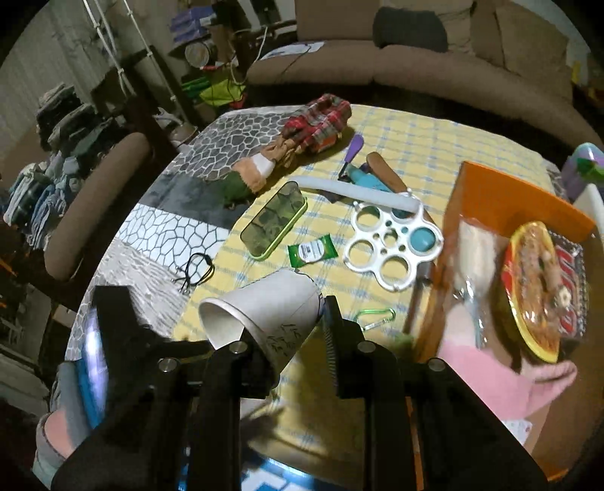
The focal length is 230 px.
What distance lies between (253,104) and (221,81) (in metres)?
0.307

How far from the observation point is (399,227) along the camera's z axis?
249 millimetres

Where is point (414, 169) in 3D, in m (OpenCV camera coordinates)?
(0.178, -0.116, 0.317)

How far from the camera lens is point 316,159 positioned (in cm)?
37.3

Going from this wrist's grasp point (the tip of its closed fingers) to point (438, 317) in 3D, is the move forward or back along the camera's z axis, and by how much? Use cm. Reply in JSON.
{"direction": "forward", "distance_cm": 2.1}

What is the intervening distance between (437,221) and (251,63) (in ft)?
3.913

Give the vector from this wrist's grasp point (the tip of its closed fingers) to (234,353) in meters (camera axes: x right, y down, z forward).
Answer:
(-0.023, 0.001, -0.057)

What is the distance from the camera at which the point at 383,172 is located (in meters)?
0.306

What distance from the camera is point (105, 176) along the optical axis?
2.219 feet

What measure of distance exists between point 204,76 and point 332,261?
64.20 inches

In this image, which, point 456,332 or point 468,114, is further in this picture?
point 468,114

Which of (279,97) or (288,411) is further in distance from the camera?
(279,97)

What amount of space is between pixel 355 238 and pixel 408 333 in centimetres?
12.6

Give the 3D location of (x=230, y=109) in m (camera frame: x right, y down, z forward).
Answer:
(-0.438, -0.848, 1.253)

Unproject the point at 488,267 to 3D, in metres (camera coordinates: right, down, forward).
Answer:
(0.193, 0.024, 0.181)

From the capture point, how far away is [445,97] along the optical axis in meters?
0.624

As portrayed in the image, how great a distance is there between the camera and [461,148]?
32.0 cm

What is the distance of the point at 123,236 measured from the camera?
0.409 m

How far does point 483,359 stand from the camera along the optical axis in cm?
13.3

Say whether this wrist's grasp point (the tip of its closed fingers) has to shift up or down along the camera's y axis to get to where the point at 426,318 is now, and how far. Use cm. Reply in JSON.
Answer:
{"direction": "down", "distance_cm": 3.8}

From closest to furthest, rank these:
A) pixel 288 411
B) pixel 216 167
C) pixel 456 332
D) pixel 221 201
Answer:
pixel 456 332
pixel 288 411
pixel 221 201
pixel 216 167

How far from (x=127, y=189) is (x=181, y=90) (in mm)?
785

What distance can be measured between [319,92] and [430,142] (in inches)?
28.74

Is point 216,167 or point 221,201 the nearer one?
point 221,201

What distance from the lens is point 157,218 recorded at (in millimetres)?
401

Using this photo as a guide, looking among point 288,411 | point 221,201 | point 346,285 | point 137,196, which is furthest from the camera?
point 137,196

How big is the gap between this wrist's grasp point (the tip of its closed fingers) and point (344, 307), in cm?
12.5
